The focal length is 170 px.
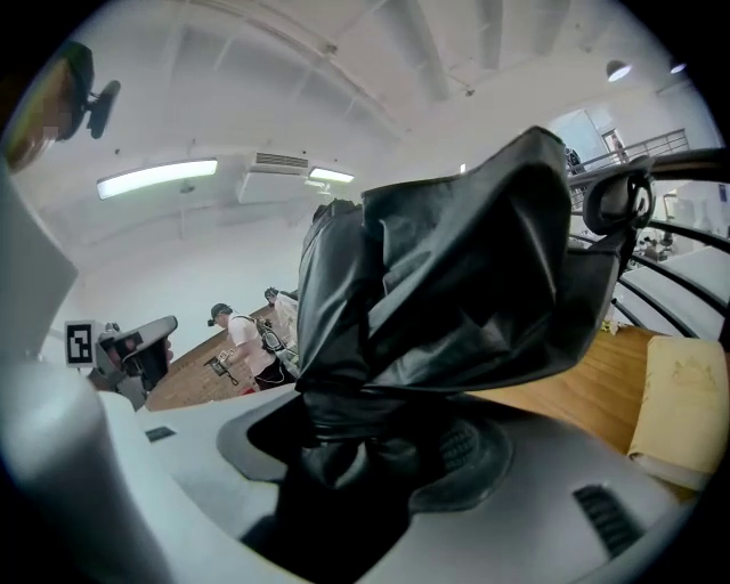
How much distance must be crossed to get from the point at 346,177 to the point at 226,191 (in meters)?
2.01

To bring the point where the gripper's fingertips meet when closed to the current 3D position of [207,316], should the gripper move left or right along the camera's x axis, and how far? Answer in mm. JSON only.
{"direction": "left", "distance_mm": 2233}

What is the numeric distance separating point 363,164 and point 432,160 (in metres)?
1.56

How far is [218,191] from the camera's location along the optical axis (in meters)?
1.69

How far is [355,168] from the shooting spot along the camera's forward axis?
3.44 meters

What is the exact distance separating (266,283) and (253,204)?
148.2cm

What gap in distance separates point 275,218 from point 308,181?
1.21m

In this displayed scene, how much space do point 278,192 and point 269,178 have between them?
1.234ft

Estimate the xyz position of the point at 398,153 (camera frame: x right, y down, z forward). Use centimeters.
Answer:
(71.5, -308.3, 316.9)

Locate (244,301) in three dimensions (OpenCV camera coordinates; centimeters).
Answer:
(-191.7, 13.7, 239.6)

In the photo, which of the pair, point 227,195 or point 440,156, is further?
point 440,156

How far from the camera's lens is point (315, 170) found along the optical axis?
7.147ft

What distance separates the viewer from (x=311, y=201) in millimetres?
3589

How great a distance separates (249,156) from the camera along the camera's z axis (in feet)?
4.49

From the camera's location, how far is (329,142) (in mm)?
2325

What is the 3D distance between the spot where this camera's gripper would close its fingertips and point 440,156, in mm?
4276

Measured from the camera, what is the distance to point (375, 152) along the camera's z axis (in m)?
3.25

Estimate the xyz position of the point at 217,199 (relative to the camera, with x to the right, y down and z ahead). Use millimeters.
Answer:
(-2091, -1321, 1797)

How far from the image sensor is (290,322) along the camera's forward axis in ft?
5.93

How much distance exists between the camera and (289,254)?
3.21 metres

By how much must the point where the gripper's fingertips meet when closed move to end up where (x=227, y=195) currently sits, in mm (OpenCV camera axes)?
(-1965, -1441, 1765)

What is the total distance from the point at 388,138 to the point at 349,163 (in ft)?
3.33
